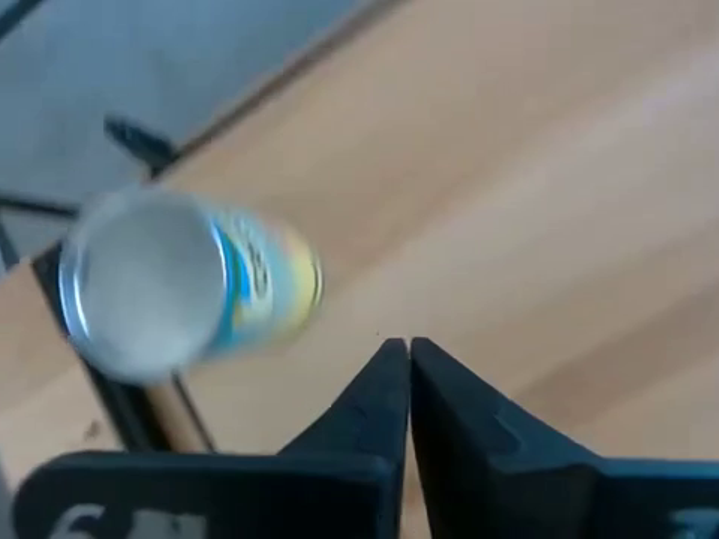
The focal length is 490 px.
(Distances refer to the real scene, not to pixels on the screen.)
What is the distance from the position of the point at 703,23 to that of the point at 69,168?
1562mm

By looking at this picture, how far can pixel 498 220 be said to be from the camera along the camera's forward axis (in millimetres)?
236

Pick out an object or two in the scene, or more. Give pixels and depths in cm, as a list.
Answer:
- can (183,285): 16.9 cm

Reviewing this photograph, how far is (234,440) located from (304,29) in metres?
1.19

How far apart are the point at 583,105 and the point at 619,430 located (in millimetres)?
170

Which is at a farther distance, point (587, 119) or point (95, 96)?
point (95, 96)

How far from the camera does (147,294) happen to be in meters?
0.17

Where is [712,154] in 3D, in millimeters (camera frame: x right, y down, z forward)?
(156, -51, 213)

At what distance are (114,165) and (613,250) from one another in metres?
1.43

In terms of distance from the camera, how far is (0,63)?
4.868ft

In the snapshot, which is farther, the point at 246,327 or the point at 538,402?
the point at 538,402

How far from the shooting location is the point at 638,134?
0.22 m

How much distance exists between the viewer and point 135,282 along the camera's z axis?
0.559 feet

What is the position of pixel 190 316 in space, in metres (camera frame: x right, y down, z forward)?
(-0.059, 0.016, 0.168)

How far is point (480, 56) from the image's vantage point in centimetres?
24.0

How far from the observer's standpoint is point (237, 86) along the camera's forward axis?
127.1 centimetres

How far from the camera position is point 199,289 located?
16.8cm
